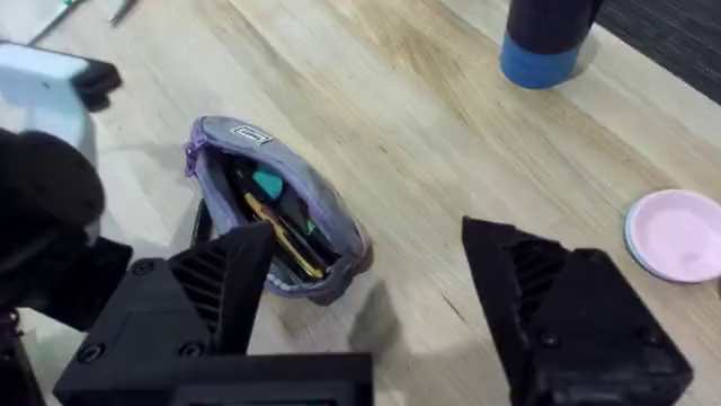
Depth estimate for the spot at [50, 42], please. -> Around 23.4 inches.
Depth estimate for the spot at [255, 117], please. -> Around 19.1 inches.
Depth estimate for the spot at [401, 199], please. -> Around 16.5 inches.
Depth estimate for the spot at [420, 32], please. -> Around 18.8 inches.
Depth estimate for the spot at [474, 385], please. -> Around 13.9 inches.
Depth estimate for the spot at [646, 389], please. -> Around 3.9 inches.
